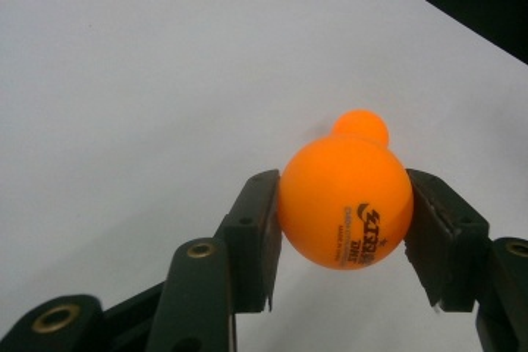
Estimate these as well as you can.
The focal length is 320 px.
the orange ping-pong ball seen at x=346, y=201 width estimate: 4 centimeters
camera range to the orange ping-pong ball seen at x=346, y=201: 7 centimeters
